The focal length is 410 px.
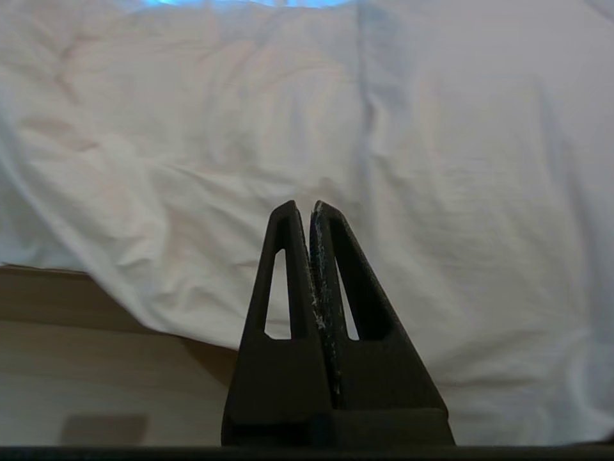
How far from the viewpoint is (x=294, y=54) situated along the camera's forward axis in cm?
64.1

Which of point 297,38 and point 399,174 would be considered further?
point 297,38

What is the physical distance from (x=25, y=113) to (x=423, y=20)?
54.0 centimetres

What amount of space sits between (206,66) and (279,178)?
0.245m

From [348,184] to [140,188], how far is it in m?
0.258

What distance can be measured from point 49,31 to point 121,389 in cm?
70.2

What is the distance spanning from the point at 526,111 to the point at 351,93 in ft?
0.689

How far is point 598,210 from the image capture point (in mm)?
461

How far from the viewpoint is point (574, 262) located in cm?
46.3

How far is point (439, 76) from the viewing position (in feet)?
1.691

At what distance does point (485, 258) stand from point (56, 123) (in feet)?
1.660

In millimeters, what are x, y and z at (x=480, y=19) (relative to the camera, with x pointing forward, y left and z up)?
(609, -249, 304)

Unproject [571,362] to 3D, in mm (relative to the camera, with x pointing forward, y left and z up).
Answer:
(464, -286, -143)

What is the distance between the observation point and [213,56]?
631 millimetres

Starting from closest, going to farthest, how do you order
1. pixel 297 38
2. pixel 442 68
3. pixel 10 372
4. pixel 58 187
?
1. pixel 58 187
2. pixel 442 68
3. pixel 297 38
4. pixel 10 372

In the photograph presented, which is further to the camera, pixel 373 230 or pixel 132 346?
pixel 132 346

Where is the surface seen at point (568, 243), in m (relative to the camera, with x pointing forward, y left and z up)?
(0.462, -0.281, -0.014)

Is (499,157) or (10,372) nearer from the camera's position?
(499,157)

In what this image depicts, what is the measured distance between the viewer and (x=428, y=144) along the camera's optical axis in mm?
474

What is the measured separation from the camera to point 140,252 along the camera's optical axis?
0.459m

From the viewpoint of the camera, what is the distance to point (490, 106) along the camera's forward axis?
0.492m

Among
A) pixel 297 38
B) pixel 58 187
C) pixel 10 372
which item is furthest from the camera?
pixel 10 372

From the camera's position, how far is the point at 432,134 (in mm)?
479
